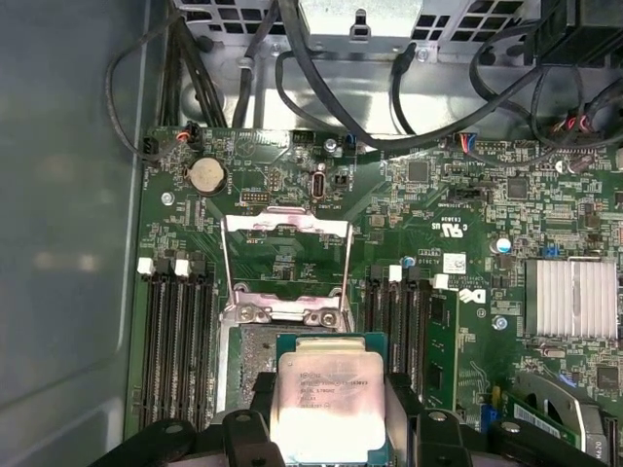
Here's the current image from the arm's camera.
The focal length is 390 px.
(1) How far from the finned heat sink at column 570, row 296 is point column 22, row 98, in mm? Digits only.
Solution: 265
(2) How far from the cpu cover at column 284, row 268 is the chip at column 325, row 398, in mm? Digits only.
Solution: 86
(3) How far from point column 441, row 243 is point column 83, row 173, in mm? Digits only.
Solution: 188
